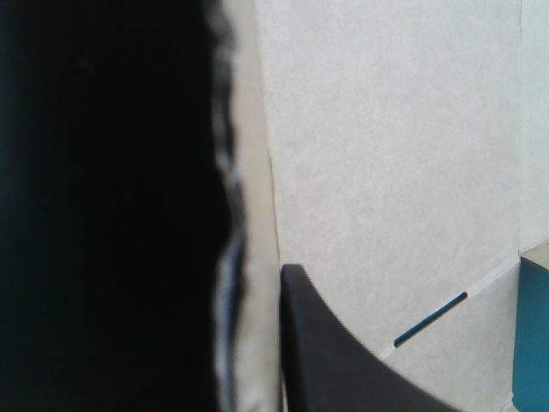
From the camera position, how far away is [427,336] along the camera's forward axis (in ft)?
0.649

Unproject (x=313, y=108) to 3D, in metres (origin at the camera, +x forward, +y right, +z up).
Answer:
(0.136, 0.013, 0.024)

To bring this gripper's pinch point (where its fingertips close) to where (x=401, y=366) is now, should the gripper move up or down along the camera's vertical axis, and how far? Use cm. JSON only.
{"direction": "down", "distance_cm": 4.9}

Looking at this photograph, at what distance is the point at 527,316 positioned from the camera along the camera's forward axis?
0.814 ft

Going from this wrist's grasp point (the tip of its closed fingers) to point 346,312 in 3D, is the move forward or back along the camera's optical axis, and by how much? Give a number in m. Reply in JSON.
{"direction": "forward", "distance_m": 0.042}

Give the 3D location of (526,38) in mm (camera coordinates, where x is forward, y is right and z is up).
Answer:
(205, 122, 70)

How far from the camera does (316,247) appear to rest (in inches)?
5.78

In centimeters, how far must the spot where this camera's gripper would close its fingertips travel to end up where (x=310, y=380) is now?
5.5

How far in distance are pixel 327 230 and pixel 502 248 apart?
0.130 metres

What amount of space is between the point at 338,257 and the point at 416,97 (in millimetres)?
69

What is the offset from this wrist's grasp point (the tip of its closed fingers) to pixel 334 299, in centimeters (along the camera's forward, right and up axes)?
(3.7, 2.1, -1.1)

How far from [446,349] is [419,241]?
67 millimetres

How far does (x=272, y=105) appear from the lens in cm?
12.6

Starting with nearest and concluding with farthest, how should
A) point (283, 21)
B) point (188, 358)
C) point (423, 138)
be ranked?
point (188, 358)
point (283, 21)
point (423, 138)

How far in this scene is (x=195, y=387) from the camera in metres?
0.064

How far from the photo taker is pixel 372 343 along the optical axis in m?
0.175

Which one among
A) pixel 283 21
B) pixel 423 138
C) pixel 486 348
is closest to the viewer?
pixel 283 21

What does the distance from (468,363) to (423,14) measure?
0.178 meters

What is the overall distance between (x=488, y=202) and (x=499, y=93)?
0.173 ft

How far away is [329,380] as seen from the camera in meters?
0.065

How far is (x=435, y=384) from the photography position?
210 mm

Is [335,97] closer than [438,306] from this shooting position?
Yes

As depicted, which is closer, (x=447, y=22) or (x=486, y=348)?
(x=447, y=22)

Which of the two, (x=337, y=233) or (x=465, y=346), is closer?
(x=337, y=233)

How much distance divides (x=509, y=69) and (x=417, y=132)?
0.071 metres

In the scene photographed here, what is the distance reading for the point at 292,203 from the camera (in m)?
0.137

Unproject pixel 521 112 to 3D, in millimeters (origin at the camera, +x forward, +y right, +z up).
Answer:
(214, 124, 36)
